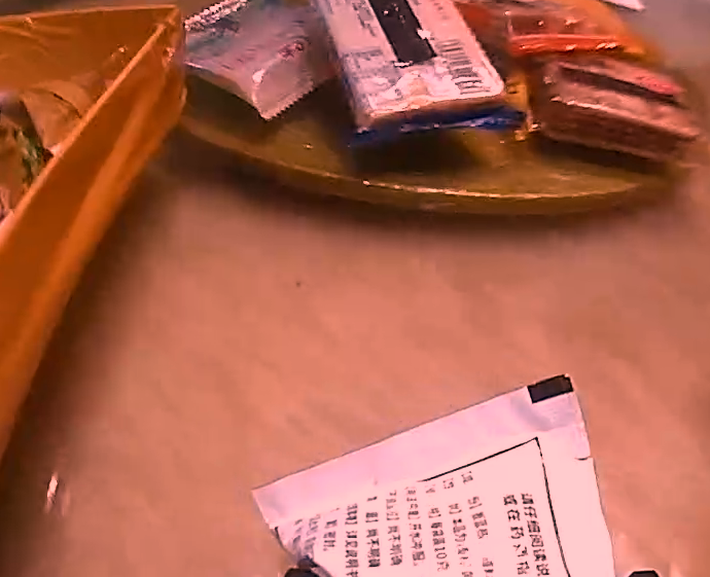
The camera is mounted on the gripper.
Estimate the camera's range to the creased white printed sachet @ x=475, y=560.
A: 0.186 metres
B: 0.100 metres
B

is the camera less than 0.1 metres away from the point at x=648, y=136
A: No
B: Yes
A

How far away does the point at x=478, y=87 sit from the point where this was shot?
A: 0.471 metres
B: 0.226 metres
B

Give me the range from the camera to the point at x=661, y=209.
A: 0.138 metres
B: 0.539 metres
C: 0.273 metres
C

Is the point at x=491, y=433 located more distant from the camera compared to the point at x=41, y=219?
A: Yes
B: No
B

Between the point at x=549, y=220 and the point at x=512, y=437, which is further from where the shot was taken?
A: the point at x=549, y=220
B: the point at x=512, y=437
A

